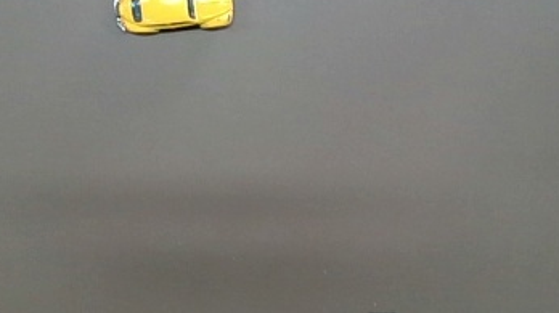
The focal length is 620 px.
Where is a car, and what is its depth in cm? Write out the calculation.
Pixel: (150, 8)
Edge pixels: (114, 9), (231, 0)
Size in the image = √((231 - 114)² + (9 - 0)²) = 117 px
True size ≈ 11.0 cm
Depth = focal length · true size / size in the image = 620 · 11.0 / 117 = 58.3 cm
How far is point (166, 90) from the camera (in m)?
0.604
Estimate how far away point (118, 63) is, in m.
0.602
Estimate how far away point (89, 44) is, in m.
0.600
